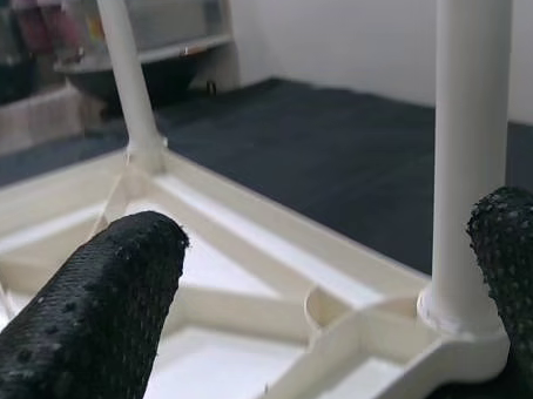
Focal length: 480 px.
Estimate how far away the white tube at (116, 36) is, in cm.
56.6
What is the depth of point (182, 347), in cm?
31.8
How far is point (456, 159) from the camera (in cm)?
25.5
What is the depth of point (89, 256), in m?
0.077
